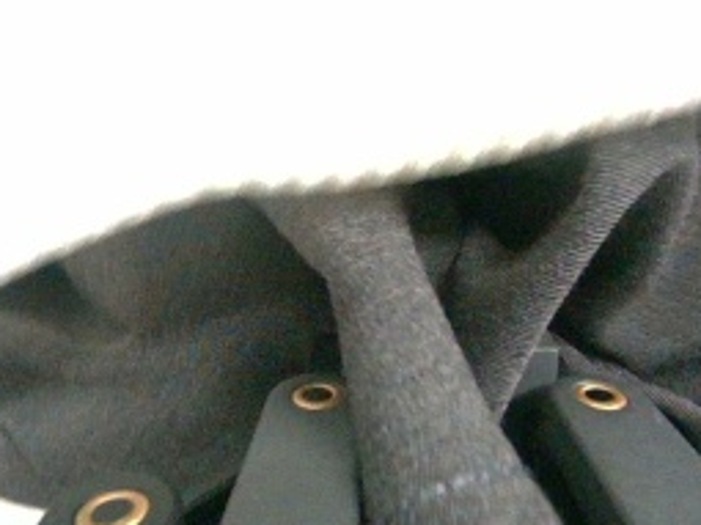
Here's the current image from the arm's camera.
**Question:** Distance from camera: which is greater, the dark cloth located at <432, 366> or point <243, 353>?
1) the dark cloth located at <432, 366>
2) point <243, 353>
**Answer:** 2)

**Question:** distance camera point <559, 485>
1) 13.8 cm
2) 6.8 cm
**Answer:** 2)

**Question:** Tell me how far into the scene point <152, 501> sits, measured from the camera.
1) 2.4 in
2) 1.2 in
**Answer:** 1)

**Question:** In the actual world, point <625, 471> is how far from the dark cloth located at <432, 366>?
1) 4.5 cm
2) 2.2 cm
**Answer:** 2)

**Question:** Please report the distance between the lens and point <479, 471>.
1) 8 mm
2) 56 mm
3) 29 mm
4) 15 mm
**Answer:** 2)

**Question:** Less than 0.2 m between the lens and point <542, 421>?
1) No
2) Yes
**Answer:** 2)

